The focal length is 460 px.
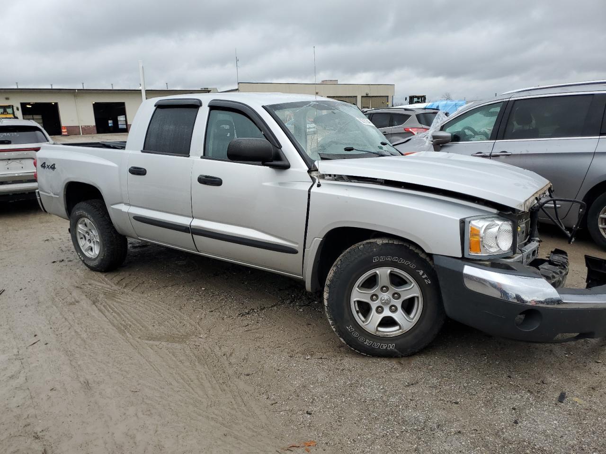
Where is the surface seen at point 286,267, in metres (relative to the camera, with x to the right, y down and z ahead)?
(-0.13, 0.32, 3.58)

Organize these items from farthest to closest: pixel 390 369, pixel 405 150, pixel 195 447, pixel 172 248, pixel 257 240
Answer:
pixel 405 150 > pixel 172 248 > pixel 257 240 > pixel 390 369 > pixel 195 447

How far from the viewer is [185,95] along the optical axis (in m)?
4.34

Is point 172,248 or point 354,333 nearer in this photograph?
point 354,333

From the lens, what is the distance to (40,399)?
2.84m

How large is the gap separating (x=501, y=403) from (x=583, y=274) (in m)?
2.64

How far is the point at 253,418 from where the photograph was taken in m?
2.63

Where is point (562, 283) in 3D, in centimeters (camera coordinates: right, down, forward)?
(180, 39, 315)

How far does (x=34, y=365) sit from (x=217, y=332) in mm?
1294

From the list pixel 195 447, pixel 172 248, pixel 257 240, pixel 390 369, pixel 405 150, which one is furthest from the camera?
pixel 405 150

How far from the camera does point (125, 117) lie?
124 feet

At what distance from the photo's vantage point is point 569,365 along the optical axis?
3.08m

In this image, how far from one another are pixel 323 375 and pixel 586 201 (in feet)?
14.0

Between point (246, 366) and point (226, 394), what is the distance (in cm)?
33

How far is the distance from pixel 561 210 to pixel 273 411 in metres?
4.52

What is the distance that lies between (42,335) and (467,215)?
3376 mm

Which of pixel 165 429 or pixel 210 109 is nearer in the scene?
pixel 165 429

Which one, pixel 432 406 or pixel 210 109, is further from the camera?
pixel 210 109

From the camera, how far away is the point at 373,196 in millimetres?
3037

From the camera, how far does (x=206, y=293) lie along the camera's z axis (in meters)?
4.48

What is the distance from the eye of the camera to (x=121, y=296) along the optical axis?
4.46 metres

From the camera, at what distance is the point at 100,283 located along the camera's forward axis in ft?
16.0

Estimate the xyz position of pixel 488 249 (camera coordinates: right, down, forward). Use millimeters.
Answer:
(1113, 135, 2738)
